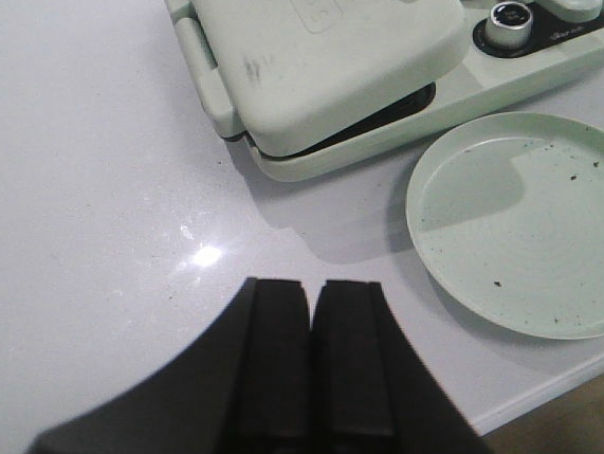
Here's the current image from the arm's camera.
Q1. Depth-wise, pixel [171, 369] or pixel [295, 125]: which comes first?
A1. Pixel [171, 369].

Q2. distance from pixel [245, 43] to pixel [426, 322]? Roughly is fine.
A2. 23 centimeters.

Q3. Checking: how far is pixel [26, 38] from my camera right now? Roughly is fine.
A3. 56 centimeters.

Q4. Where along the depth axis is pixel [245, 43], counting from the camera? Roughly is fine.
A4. 37 centimeters.

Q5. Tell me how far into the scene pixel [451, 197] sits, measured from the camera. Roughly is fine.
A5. 40 centimeters.

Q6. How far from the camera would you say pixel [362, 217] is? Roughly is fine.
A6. 40 centimeters.

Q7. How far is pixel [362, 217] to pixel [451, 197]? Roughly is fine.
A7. 7 centimeters.

